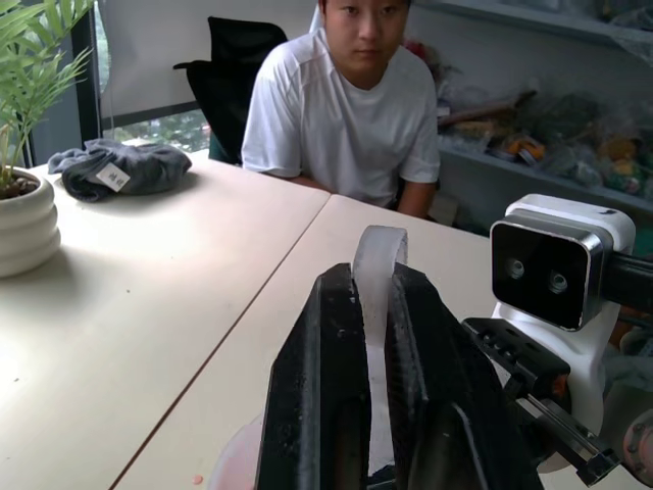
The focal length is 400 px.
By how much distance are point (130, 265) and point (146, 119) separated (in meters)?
0.834

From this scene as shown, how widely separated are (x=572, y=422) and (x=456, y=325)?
0.090 metres

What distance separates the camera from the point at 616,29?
116.4 centimetres

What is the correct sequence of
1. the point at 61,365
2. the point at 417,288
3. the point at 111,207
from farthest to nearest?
1. the point at 111,207
2. the point at 61,365
3. the point at 417,288

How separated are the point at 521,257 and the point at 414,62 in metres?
0.905

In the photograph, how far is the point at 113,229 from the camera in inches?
18.06

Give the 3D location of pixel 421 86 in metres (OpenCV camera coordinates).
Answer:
(0.224, -0.380, 0.942)

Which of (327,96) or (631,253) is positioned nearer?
(631,253)

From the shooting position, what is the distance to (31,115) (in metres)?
0.323

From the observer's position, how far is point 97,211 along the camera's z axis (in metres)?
0.483

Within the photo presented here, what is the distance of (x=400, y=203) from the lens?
107.0 cm

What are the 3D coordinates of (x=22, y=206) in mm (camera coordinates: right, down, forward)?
(-258, -35, 337)

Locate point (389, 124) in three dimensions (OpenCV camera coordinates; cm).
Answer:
(14.6, -28.8, 93.7)

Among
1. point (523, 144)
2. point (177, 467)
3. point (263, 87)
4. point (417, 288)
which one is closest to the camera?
point (417, 288)

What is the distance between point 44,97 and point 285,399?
1.214 ft

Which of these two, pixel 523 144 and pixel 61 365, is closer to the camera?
pixel 61 365

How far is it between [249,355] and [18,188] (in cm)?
25.1

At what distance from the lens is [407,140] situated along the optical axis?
0.973 m

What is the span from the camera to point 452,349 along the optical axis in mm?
67

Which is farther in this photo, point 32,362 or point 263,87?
point 263,87

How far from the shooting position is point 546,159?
4.509ft

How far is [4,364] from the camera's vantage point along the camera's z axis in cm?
28.2

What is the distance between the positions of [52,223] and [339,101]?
652mm
